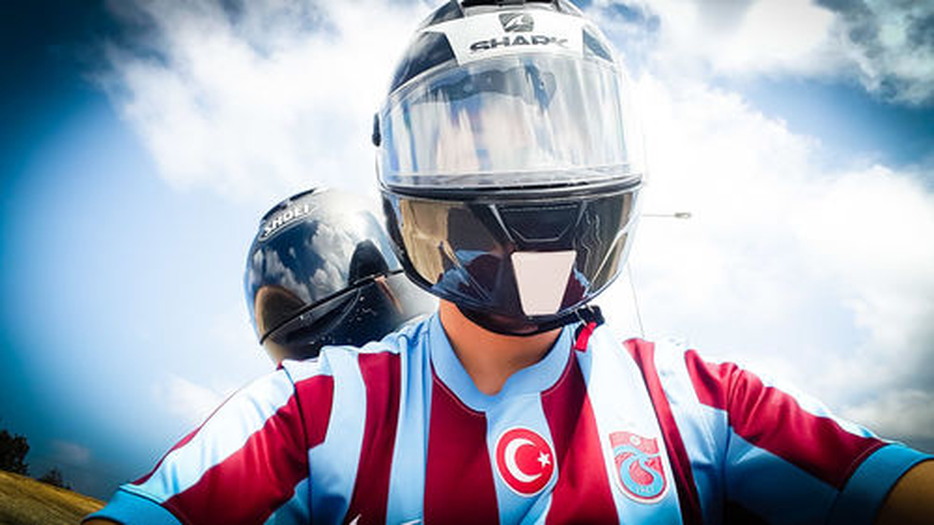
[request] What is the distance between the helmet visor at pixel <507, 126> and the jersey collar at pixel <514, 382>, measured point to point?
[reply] ~25.1 cm
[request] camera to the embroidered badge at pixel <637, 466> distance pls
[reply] ~46.0 cm
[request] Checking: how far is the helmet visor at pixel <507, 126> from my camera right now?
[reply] ~50.9 cm
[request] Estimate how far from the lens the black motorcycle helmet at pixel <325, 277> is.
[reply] ~82.4 cm
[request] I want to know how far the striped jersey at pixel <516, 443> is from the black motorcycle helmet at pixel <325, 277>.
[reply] ~46.6 cm
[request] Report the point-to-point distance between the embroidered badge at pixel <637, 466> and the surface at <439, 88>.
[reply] ~41.5 cm
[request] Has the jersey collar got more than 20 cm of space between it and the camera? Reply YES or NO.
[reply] YES
